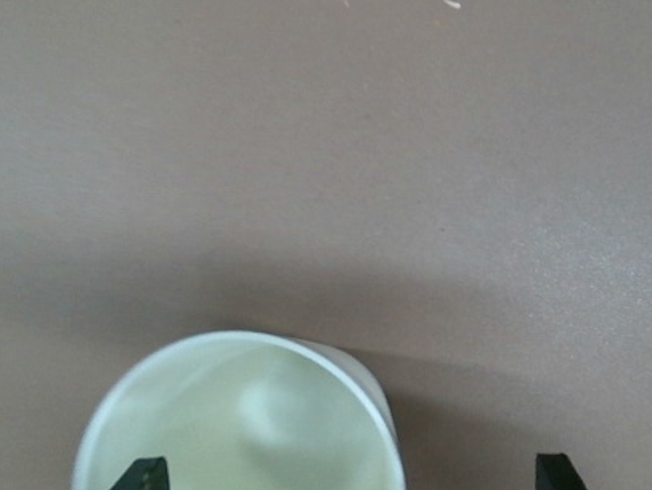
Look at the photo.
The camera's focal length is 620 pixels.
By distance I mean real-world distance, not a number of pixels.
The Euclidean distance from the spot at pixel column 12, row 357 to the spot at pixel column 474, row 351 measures 0.172 meters.
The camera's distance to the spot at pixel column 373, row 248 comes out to 0.222 meters.
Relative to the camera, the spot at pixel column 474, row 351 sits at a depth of 0.213 meters.
